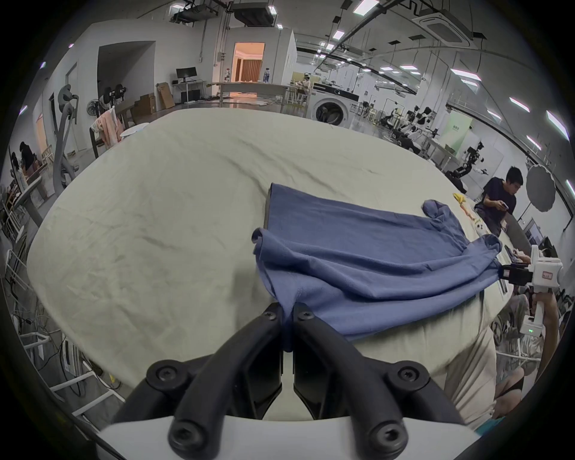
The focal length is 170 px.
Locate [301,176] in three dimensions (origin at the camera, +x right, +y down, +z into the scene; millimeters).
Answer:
(30, -120, 367)

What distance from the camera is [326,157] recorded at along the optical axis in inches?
18.63

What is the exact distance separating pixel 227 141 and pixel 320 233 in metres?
0.391

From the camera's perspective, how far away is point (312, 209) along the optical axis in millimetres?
281

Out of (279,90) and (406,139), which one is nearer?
(279,90)

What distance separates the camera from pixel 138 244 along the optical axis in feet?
0.612

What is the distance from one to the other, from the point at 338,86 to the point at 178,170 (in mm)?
2204

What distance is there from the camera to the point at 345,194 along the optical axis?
35.7 cm

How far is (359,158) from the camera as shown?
53.5 cm

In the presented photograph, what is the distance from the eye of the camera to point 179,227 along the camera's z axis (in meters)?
0.221

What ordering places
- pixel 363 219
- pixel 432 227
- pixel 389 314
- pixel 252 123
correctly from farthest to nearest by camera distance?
pixel 252 123, pixel 432 227, pixel 363 219, pixel 389 314

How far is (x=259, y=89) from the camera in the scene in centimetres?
139.7

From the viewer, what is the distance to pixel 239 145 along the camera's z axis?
421 millimetres

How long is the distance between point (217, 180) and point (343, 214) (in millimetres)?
242

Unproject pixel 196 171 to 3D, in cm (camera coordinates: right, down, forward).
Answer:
(-19.4, -12.6, 31.5)

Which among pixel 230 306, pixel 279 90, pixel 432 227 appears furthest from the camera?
pixel 279 90

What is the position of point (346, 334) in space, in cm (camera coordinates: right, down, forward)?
(5.2, 9.3, 12.7)

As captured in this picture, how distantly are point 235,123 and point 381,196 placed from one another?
1.929ft

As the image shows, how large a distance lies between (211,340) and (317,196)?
27.6 cm

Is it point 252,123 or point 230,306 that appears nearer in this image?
point 230,306

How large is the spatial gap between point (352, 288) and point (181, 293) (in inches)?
7.78

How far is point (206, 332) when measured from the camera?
0.148 meters

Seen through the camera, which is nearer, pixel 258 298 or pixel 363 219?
pixel 258 298
